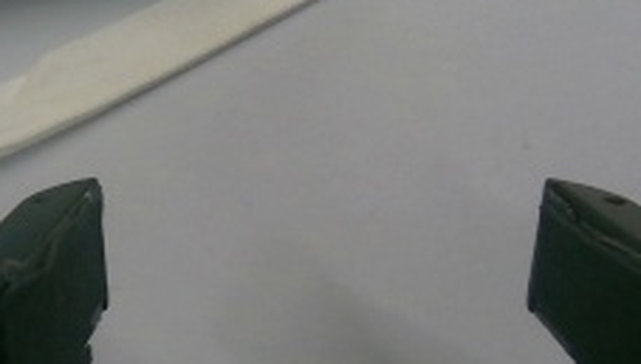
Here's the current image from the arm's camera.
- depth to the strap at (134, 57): 15.6cm
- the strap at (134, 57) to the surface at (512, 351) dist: 11.7cm
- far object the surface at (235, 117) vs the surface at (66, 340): the surface at (235, 117)
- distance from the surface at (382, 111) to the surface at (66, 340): 10.8cm
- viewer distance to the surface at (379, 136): 16.1cm
